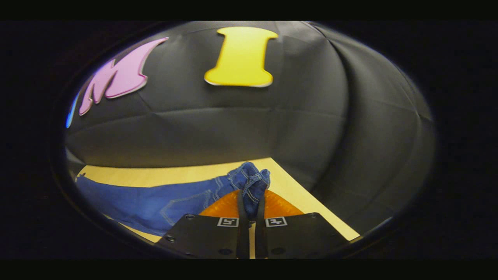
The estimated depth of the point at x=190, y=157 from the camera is 12.2 inches.
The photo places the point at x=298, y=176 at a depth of 17.9 inches.
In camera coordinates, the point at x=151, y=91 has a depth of 7.5 inches.
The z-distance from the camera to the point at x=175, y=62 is 7.1 inches.
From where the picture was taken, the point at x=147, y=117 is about 8.4 inches away.
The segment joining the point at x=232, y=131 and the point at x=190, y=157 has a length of 5.6 inches.
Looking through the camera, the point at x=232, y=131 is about 12.0 inches away.
